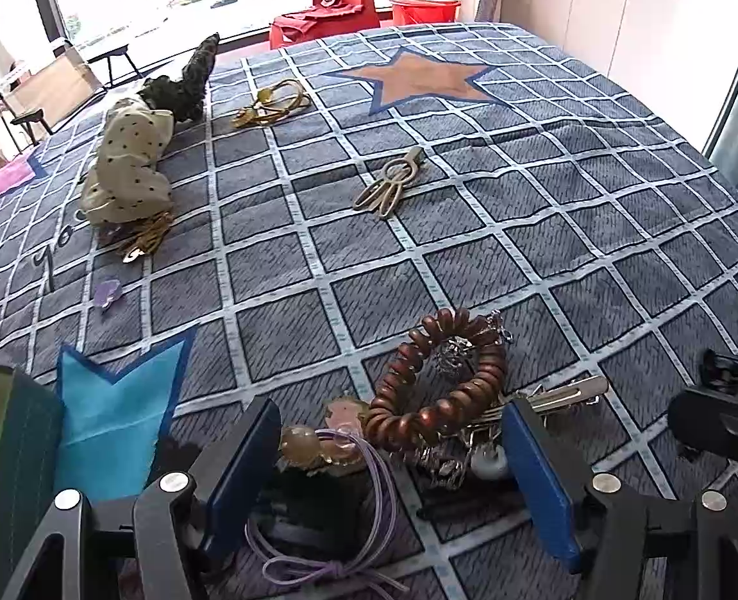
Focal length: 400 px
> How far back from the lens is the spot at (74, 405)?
14 cm.
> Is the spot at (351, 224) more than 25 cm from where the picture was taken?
No.
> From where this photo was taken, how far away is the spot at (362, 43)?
36 cm.
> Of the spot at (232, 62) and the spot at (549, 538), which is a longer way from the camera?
The spot at (232, 62).
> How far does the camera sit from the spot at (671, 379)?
13 cm.
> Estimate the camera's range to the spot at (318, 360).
15 cm.
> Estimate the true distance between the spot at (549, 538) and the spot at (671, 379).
11 cm.
